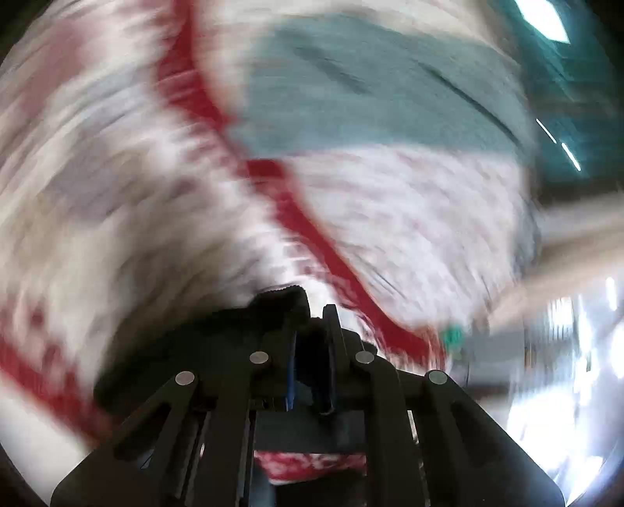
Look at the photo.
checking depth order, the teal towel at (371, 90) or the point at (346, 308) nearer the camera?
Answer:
I'd say the teal towel at (371, 90).
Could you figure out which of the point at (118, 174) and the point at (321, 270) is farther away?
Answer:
the point at (321, 270)
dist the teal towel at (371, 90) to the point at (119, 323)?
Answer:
Somewhere around 49.5 centimeters.
